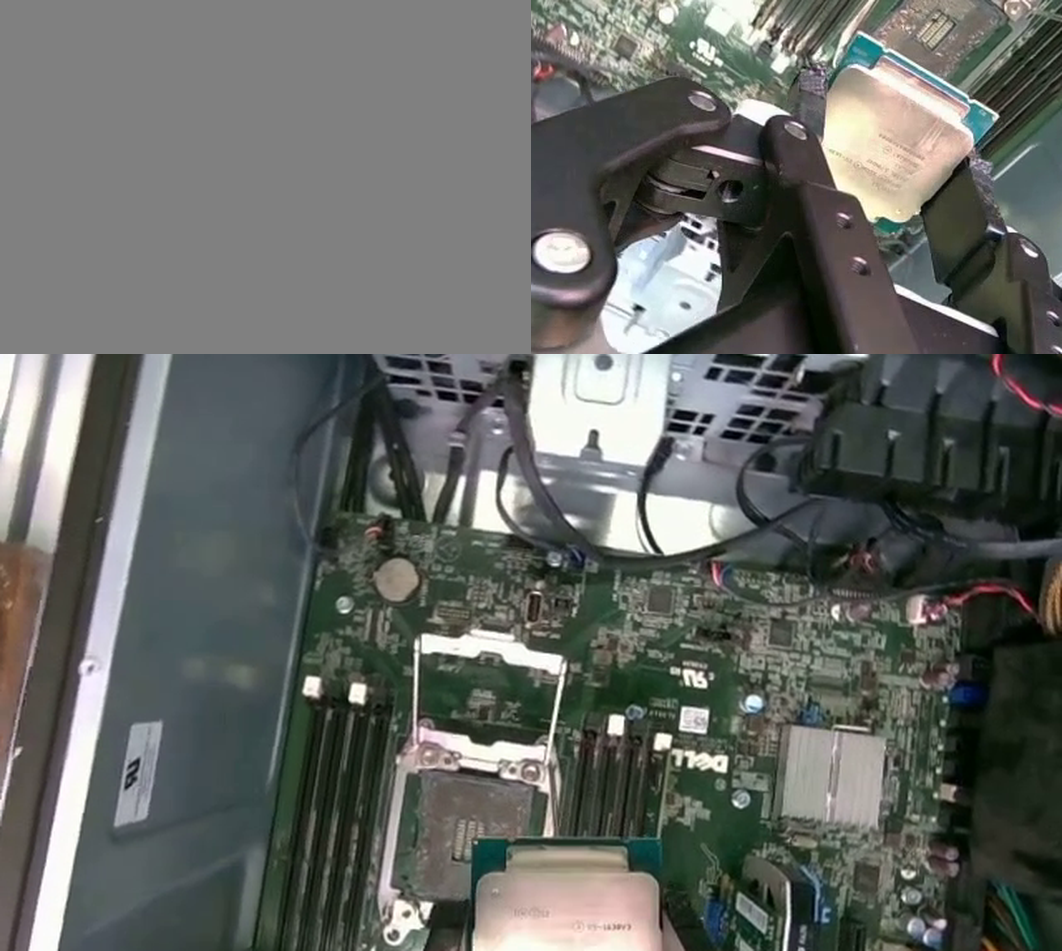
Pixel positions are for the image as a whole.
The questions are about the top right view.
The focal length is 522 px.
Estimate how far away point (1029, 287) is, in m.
0.10
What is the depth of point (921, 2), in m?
0.27
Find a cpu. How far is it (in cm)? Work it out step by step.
Pixel: (894, 147)
Edges: (825, 99), (949, 176)
Size in pixels = √((949 - 825)² + (176 - 99)²) = 146 px
Physical size ≈ 4.2 cm
Depth = focal length · physical size / size in pixels = 522 · 4.2 / 146 = 15.0 cm
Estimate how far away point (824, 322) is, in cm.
6.9
